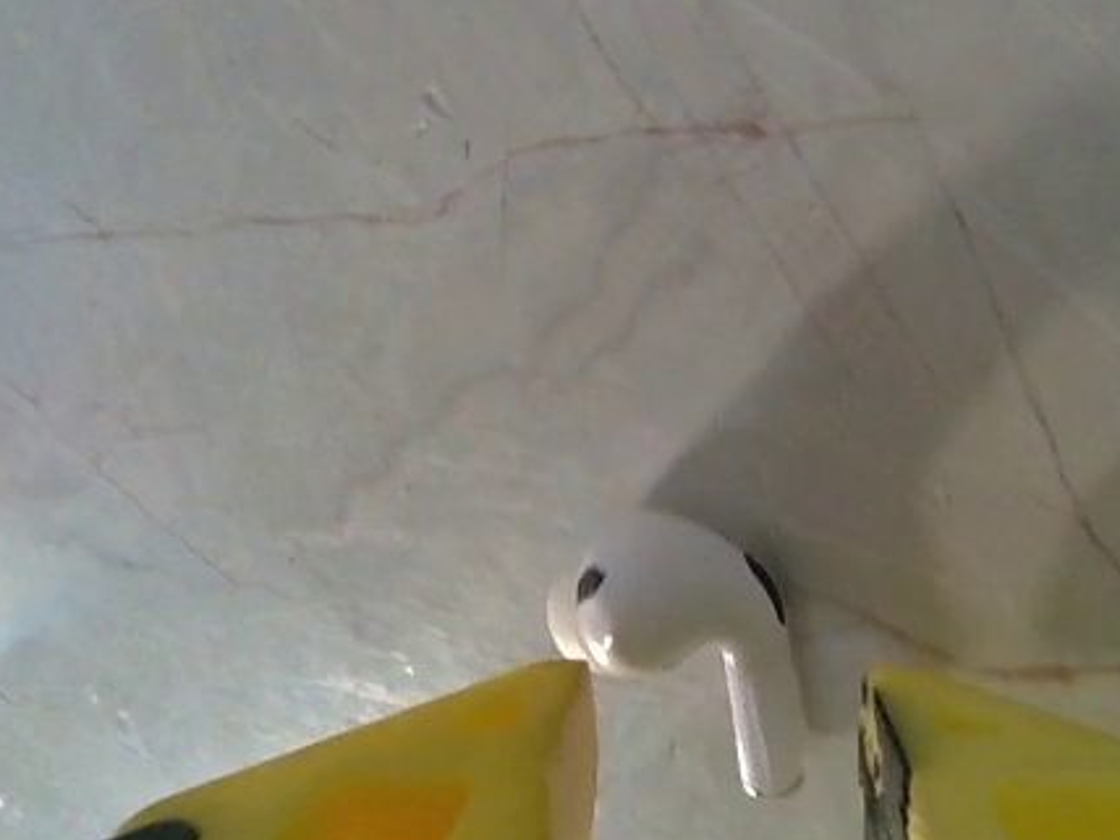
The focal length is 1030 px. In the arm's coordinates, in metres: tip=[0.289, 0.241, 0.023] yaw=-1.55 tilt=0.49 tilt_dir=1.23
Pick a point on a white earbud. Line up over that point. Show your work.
White earbud: at (663, 590)
Going straight down, the gripper lands at: (769, 664)
Error right in the picture: about -0.009 m
Error up in the picture: about 0.009 m
Picture right, in the arm's axes = (cos(yaw), sin(yaw)) = (cos(-1.55), sin(-1.55)) = (0.021, -1.000)
Picture up, in the arm's axes = (-sin(yaw), cos(yaw)) = (1.000, 0.021)
Move = error right * picture right + error up * picture up = -0.009 * (0.021, -1.000) + 0.009 * (1.000, 0.021) = (0.009, 0.009) m
Goal = tip + move = (0.289, 0.241) + (0.009, 0.009) = (0.298, 0.250) m
Distance to move = sqrt(0.009^2 + 0.009^2) = 0.013 m
Lined up before moving (within 0.02 m)? 0.013 < 0.02, so yes
